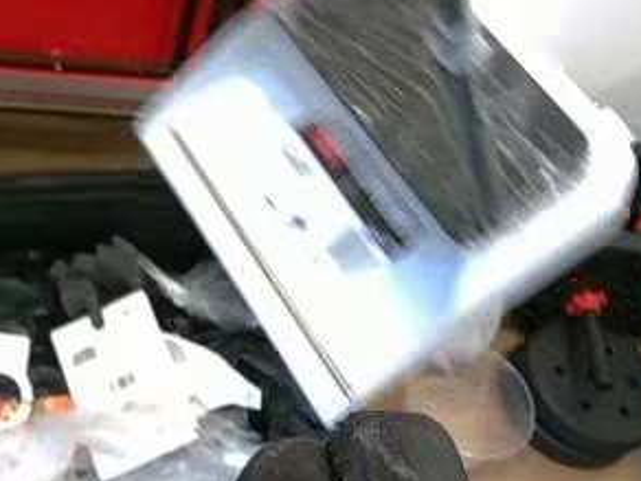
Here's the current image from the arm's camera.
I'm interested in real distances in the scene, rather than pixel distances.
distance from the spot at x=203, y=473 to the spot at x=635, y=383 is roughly 66 centimeters
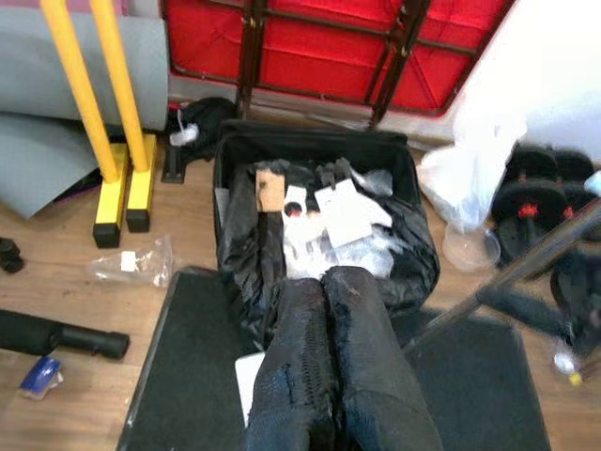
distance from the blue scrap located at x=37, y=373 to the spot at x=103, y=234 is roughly 32 centimeters
